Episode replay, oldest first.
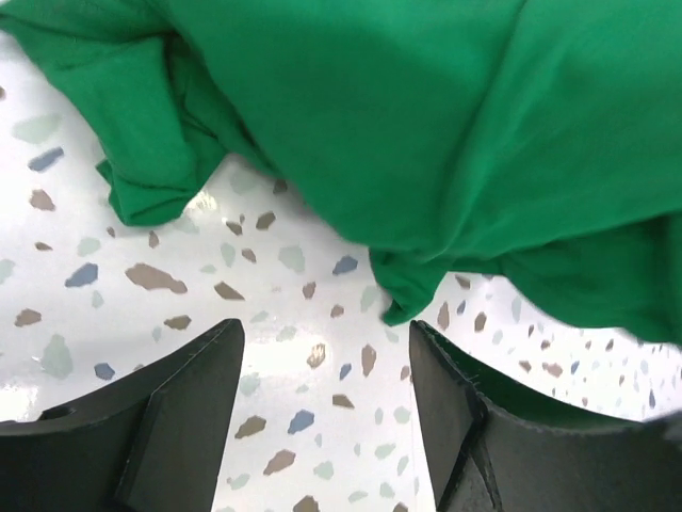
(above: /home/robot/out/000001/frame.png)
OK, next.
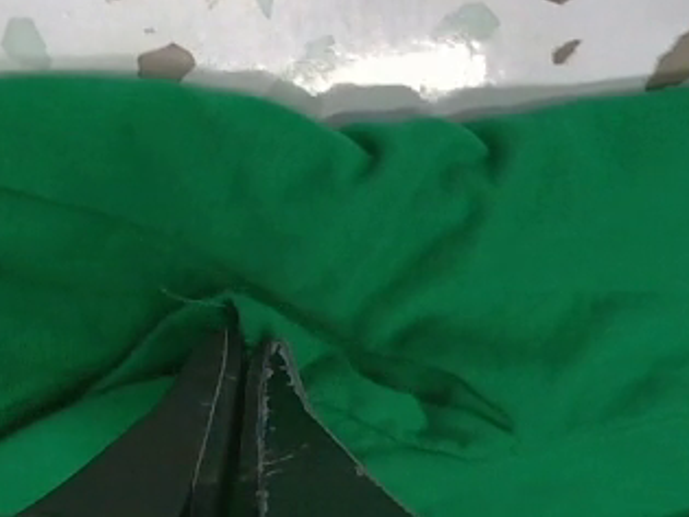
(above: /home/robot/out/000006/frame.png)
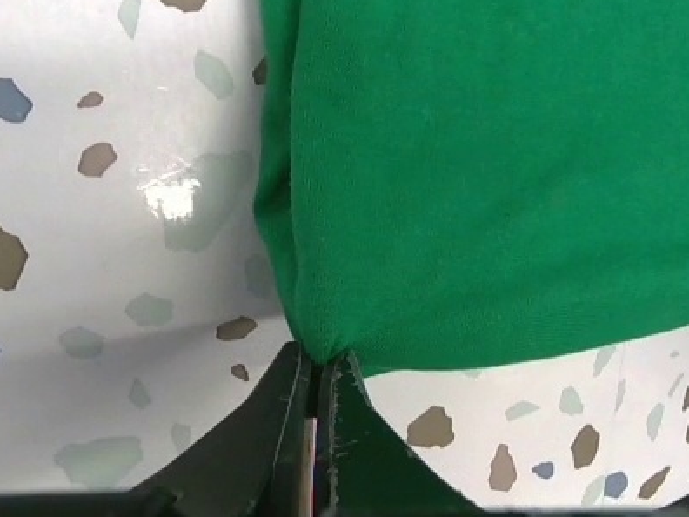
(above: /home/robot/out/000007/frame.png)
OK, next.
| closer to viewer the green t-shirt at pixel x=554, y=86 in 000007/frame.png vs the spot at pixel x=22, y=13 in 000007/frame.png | the spot at pixel x=22, y=13 in 000007/frame.png |
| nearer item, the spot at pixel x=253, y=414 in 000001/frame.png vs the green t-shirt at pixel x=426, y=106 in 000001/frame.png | the green t-shirt at pixel x=426, y=106 in 000001/frame.png |
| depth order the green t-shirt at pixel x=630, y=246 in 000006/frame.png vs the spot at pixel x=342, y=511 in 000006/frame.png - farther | the green t-shirt at pixel x=630, y=246 in 000006/frame.png |
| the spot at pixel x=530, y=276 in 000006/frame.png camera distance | 7.1 inches |
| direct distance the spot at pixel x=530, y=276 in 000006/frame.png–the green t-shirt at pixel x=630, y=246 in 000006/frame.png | 1.0 inches |
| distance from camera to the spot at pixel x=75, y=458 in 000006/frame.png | 6.2 inches |
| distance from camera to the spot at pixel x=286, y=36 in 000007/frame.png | 6.0 inches |
